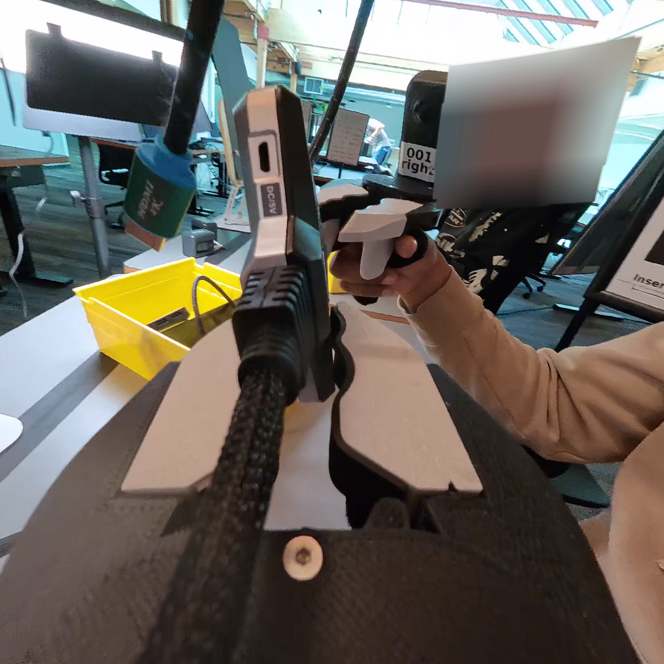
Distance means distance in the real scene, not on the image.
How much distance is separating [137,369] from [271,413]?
1.521 ft

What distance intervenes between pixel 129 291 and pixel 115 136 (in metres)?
0.320

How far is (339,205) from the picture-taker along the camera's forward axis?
25.5 cm

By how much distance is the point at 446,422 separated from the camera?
0.261 feet

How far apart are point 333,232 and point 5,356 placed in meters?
0.499

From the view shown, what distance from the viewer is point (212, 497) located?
56 mm

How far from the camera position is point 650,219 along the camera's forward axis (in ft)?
1.971

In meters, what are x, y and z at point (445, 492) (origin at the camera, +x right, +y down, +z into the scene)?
(0.021, 0.030, 0.065)

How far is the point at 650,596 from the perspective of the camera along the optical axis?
305 millimetres

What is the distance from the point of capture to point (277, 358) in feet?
0.226

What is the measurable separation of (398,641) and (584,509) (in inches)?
26.00

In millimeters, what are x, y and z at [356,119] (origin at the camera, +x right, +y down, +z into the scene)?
(153, -1454, 2291)

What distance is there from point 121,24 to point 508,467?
537 millimetres

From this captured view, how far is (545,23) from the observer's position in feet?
16.170

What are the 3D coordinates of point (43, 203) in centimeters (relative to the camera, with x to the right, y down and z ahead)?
(-311.5, -138.4, 334.4)

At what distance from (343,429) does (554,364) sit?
0.458 metres

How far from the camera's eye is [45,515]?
0.054 metres

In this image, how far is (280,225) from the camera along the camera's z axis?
86 millimetres
